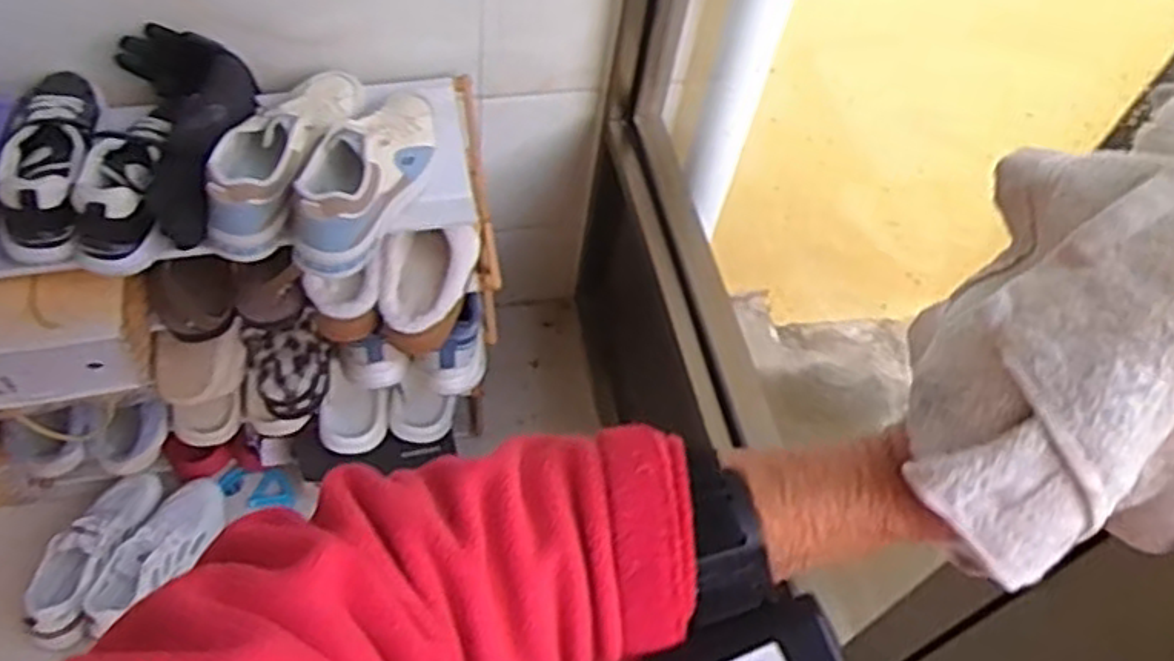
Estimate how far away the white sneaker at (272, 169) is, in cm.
104.6
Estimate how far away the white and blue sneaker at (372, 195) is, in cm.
104.2
